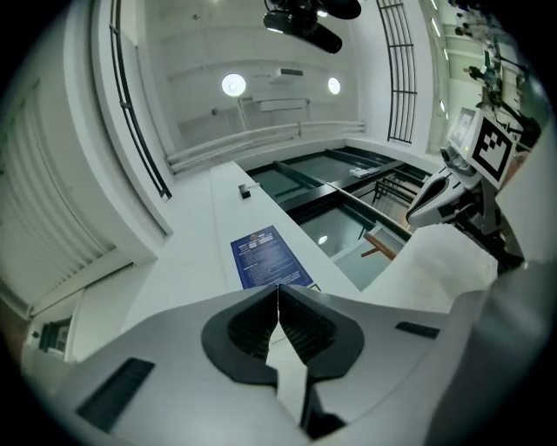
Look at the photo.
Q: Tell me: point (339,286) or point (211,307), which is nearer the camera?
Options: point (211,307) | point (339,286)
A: point (211,307)
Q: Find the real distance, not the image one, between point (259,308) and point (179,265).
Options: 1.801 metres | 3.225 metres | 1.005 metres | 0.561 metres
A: 1.005 metres
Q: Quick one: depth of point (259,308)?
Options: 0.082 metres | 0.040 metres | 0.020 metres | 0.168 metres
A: 0.082 metres
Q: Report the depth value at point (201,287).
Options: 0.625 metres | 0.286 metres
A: 0.625 metres
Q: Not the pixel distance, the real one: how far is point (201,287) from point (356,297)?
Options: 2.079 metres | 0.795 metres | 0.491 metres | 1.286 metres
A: 0.795 metres
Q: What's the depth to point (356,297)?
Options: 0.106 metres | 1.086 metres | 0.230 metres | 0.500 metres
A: 0.500 metres
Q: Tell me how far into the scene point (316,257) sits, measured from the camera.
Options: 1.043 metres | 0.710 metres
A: 0.710 metres
